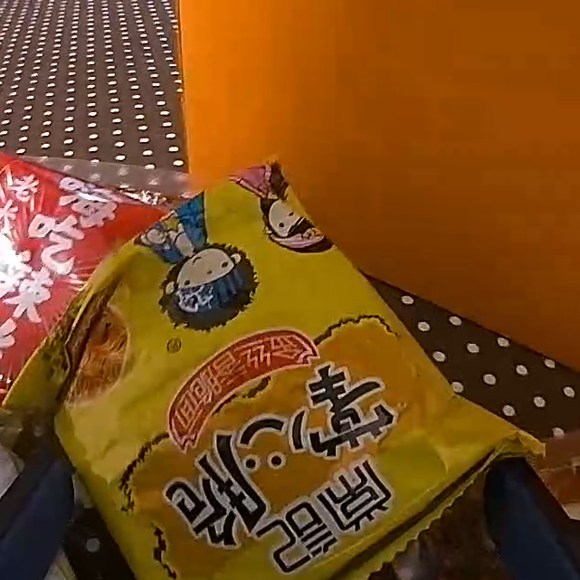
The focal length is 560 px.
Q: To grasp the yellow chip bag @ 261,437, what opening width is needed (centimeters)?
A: approximately 6.3 cm
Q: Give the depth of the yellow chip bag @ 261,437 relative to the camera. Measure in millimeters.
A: approximately 91 mm
